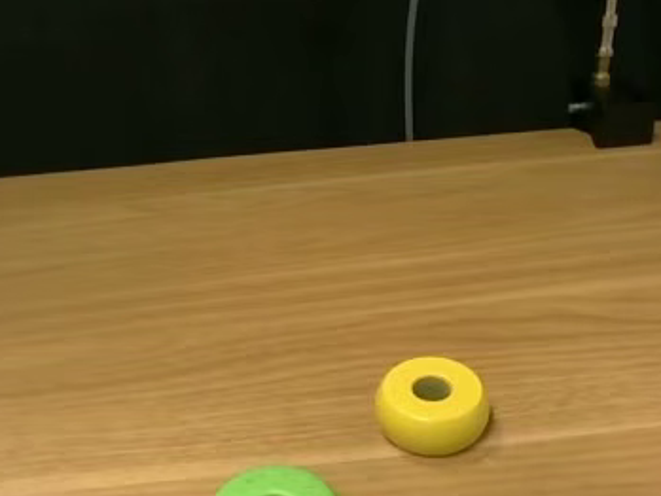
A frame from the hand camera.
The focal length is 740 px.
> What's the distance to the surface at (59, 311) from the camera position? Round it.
It's 42 cm away.
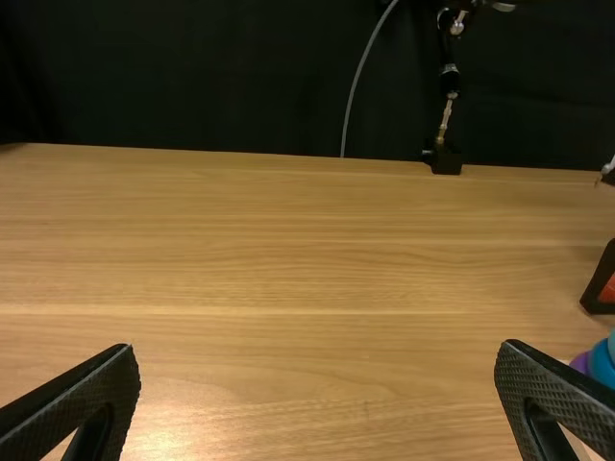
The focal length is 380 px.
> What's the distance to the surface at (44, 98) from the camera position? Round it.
It's 63 cm away.
